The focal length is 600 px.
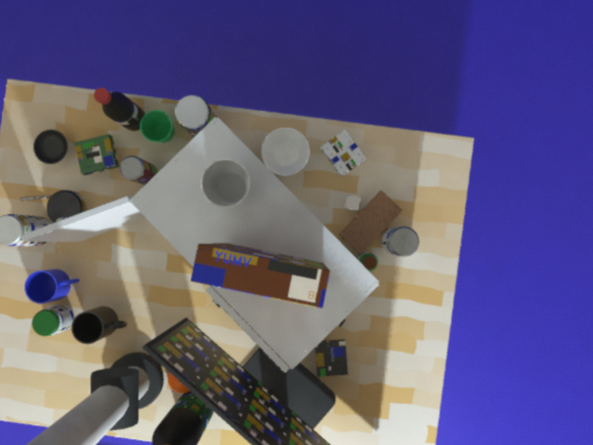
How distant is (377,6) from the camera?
2.228m

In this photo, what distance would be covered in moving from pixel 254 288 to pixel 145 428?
2.514ft

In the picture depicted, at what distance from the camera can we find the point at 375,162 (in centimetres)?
141.4

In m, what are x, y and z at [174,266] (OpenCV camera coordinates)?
(-0.290, 0.105, 1.412)

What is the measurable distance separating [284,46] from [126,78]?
1.984 feet

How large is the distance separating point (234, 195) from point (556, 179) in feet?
5.004

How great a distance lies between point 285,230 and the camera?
1120 millimetres

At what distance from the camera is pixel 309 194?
1.414m

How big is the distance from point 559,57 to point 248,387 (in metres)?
1.739

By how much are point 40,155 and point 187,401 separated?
672 millimetres

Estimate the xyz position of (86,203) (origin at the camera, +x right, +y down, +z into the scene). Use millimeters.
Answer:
(-501, -45, 1414)

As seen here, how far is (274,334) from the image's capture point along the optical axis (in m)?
1.114

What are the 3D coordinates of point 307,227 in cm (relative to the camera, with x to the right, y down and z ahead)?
(2.0, 0.9, 112.0)

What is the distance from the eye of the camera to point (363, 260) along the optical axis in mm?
1319

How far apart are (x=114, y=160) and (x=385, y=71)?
119.7cm

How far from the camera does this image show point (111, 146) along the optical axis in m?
1.396

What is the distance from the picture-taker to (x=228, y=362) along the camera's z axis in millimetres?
1271

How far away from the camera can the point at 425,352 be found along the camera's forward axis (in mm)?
1399
